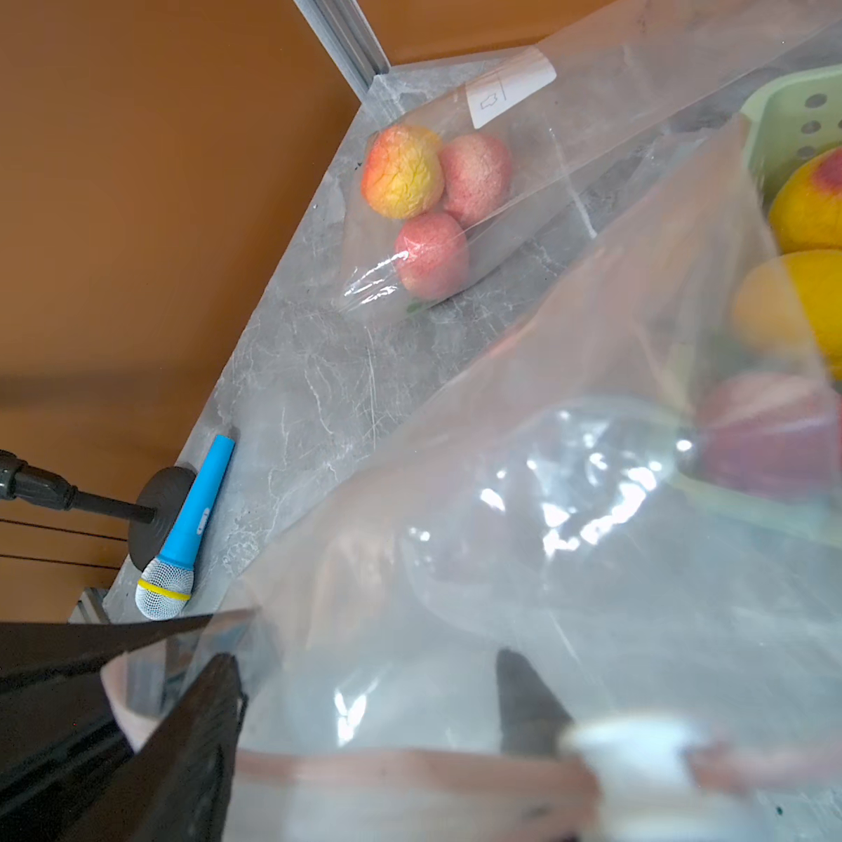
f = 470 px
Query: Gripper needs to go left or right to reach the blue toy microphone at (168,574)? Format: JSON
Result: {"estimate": "left"}
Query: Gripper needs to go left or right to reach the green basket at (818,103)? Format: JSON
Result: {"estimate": "right"}
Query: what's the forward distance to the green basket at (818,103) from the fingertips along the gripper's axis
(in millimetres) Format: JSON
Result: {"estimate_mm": 223}
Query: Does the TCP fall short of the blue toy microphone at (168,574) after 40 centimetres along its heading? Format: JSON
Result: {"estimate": false}
